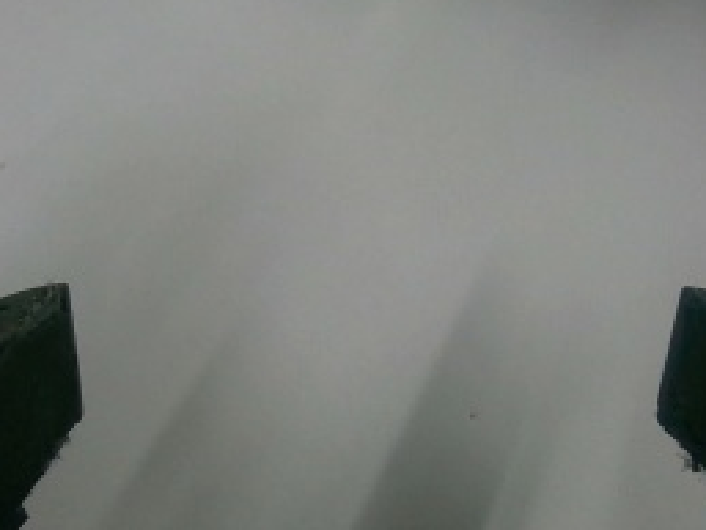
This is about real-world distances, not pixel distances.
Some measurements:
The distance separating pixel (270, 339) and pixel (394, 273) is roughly 35 mm.
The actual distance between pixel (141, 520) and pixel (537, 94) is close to 157 mm.
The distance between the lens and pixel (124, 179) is 145 mm.
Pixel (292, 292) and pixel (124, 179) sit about 51 mm from each other.
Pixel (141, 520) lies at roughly 111 mm from the camera.
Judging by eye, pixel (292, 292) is 139 mm from the camera.
